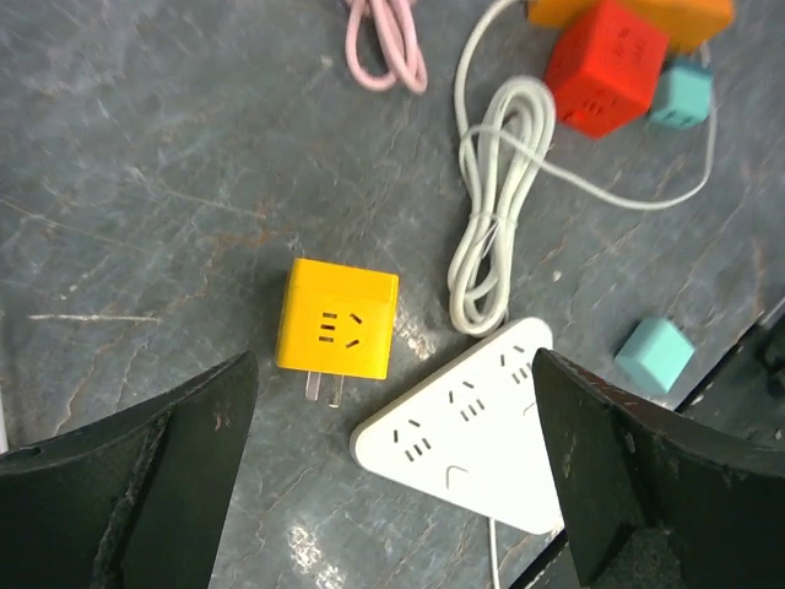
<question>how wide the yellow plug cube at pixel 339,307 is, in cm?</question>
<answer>6.0</answer>
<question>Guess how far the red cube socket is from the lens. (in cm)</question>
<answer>31.8</answer>
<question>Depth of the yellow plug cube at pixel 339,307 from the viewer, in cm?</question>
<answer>25.8</answer>
